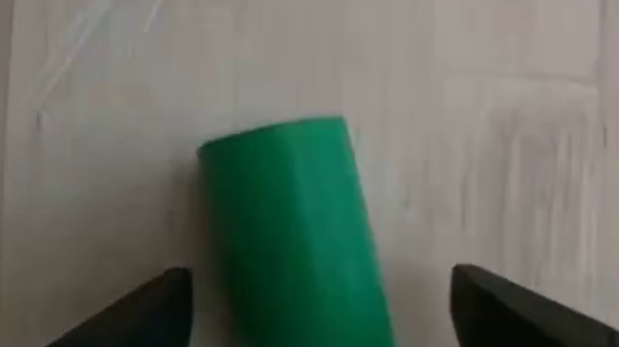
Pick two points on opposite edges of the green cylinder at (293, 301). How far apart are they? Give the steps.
Real size ~ 2.9 cm
Endpoints: (231, 316), (381, 282)
Size in pixels = sqrt((381 - 231)**2 + (316 - 282)**2) = 154 px
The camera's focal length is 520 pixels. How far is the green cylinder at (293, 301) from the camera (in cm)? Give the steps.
Distance from the camera = focal length * real size / size in pixels = 520 * 2.9 / 154 = 9.8 cm
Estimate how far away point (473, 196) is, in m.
0.123
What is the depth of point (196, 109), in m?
0.110
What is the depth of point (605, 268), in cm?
13.0
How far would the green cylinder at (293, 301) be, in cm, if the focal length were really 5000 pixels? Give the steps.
Distance from the camera = focal length * real size / size in pixels = 5000 * 2.9 / 154 = 94.2 cm
